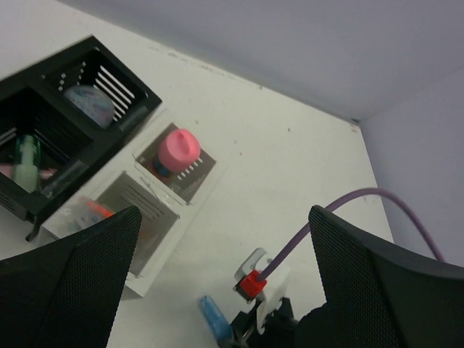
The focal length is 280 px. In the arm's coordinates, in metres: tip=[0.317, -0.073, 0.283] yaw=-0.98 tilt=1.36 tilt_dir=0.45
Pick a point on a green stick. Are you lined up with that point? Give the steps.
Green stick: pixel (27, 161)
Where the gripper would land if it went straight down: (100, 279)
Gap right in the picture ≈ -0.110 m
Gap up in the picture ≈ 0.112 m
Picture right, in the arm's axes = (cos(yaw), sin(yaw)) = (cos(-0.98), sin(-0.98)) = (0.557, -0.830)
Picture up, in the arm's axes = (-sin(yaw), cos(yaw)) = (0.830, 0.557)
Move = gap right × picture right + gap up × picture up = -0.110 × (0.557, -0.830) + 0.112 × (0.830, 0.557) = (0.032, 0.154) m
New position = tip + move = (0.317, -0.073) + (0.032, 0.154) = (0.349, 0.081) m
Length of the move = √(0.032² + 0.154²) = 0.157 m
Lined up (within 0.02 m)? 0.157 ≥ 0.02, so no
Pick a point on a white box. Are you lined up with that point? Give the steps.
White box: pixel (145, 281)
Where the gripper would land if it went straight down: (100, 279)
Gap right in the picture ≈ 0.015 m
Gap up in the picture ≈ -0.014 m
Picture right, in the arm's axes = (cos(yaw), sin(yaw)) = (cos(-0.98), sin(-0.98)) = (0.557, -0.830)
Picture up, in the arm's axes = (-sin(yaw), cos(yaw)) = (0.830, 0.557)
Move = gap right × picture right + gap up × picture up = 0.015 × (0.557, -0.830) + (-0.014) × (0.830, 0.557) = (-0.003, -0.020) m
New position = tip + move = (0.317, -0.073) + (-0.003, -0.020) = (0.314, -0.093) m
Length of the move = √((-0.003)² + (-0.020)²) = 0.02022 m
Lined up (within 0.02 m)? 0.02022 ≥ 0.02, so no
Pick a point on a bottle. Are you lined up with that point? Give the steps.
Bottle: pixel (177, 147)
Where the gripper would land if it went straight down: (100, 279)
Gap right in the picture ≈ 0.024 m
Gap up in the picture ≈ 0.124 m
Picture right, in the arm's axes = (cos(yaw), sin(yaw)) = (cos(-0.98), sin(-0.98)) = (0.557, -0.830)
Picture up, in the arm's axes = (-sin(yaw), cos(yaw)) = (0.830, 0.557)
Move = gap right × picture right + gap up × picture up = 0.024 × (0.557, -0.830) + 0.124 × (0.830, 0.557) = (0.116, 0.049) m
New position = tip + move = (0.317, -0.073) + (0.116, 0.049) = (0.433, -0.024) m
Length of the move = √(0.116² + 0.049²) = 0.126 m
Lined up (within 0.02 m)? 0.126 ≥ 0.02, so no
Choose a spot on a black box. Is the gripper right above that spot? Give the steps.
Black box: pixel (109, 141)
Where the gripper would land if it went straight down: (100, 279)
Gap right in the picture ≈ -0.043 m (measured parallel to the ground, though from here the point appears right of the landing spot)
Gap up in the picture ≈ 0.118 m
Picture right, in the arm's axes = (cos(yaw), sin(yaw)) = (cos(-0.98), sin(-0.98)) = (0.557, -0.830)
Picture up, in the arm's axes = (-sin(yaw), cos(yaw)) = (0.830, 0.557)
Move = gap right × picture right + gap up × picture up = -0.043 × (0.557, -0.830) + 0.118 × (0.830, 0.557) = (0.074, 0.101) m
New position = tip + move = (0.317, -0.073) + (0.074, 0.101) = (0.391, 0.028) m
Length of the move = √(0.074² + 0.101²) = 0.125 m
Lined up (within 0.02 m)? 0.125 ≥ 0.02, so no
